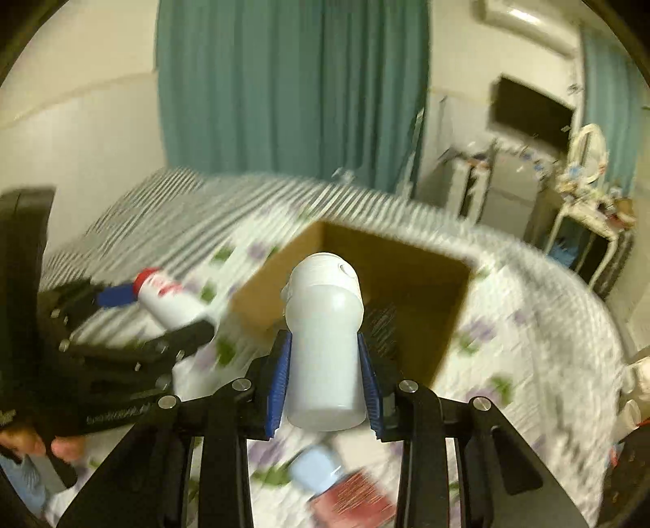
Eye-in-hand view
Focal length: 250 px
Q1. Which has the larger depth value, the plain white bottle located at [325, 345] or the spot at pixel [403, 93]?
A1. The spot at pixel [403, 93].

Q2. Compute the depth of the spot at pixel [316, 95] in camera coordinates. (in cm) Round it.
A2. About 180 centimeters.

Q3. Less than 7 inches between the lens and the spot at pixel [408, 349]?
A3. No.

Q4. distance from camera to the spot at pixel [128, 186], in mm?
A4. About 680 millimeters.

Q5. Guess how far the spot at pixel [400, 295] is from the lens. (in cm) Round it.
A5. About 37 centimeters.

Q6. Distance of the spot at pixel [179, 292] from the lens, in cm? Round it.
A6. About 15 centimeters.

